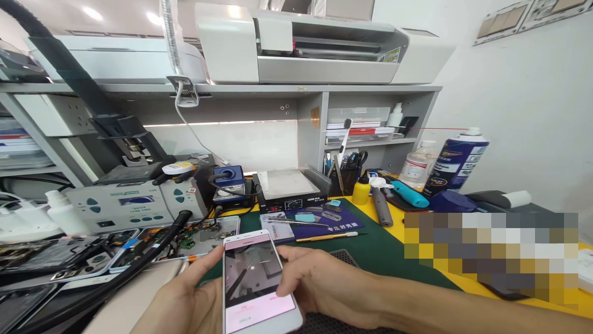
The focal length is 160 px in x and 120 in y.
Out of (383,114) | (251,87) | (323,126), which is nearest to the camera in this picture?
(251,87)

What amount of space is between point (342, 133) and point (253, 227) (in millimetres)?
350

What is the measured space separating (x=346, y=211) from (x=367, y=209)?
0.174 ft

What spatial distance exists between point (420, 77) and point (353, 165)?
1.076ft

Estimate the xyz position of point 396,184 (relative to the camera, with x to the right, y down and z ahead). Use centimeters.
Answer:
(26.8, 6.1, 45.7)

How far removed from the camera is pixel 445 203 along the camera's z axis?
0.357 metres

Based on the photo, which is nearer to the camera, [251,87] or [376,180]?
[251,87]

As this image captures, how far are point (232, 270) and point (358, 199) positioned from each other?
0.321 metres

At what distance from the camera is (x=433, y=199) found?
1.234 ft

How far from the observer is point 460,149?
368 mm

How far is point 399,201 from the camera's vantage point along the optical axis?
411mm

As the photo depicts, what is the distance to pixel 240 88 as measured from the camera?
0.313 metres

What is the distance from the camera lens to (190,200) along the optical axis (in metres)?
0.300

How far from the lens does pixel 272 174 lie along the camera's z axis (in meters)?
0.489

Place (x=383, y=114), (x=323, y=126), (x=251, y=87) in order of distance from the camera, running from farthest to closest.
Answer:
1. (x=383, y=114)
2. (x=323, y=126)
3. (x=251, y=87)

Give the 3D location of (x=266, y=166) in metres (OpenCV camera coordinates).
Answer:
(-0.109, -0.004, 0.582)

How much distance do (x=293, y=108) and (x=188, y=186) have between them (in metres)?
0.417

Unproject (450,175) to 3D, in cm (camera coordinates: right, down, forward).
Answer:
(35.0, 2.5, 39.5)

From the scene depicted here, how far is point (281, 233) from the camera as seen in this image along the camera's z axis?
30.3cm

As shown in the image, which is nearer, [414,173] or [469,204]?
[469,204]

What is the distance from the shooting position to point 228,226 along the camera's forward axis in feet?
1.084

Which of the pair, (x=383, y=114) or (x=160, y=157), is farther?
(x=383, y=114)

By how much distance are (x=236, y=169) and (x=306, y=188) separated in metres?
0.193
